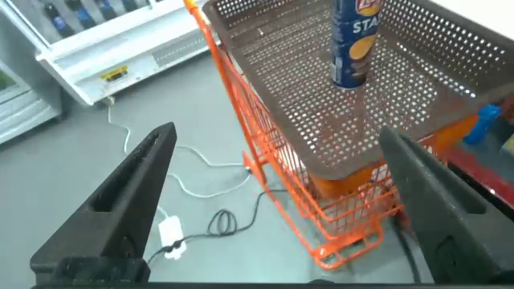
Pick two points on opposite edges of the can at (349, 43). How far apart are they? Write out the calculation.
Physical size ≈ 6.0 cm
Edge pixels: (331, 43), (372, 44)
Size in the image = sqrt((372 - 331)^2 + (44 - 43)^2) = 41 px
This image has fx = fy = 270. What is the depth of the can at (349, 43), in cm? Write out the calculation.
Distance = focal length * physical size / size in the image = 270 * 6.0 / 41 = 39.5 cm
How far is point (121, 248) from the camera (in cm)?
7.9
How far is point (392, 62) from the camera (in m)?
0.49
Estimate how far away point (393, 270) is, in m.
0.94
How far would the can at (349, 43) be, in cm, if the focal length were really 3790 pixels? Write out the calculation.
Distance = focal length * physical size / size in the image = 3790 * 6.0 / 41 = 554.6 cm
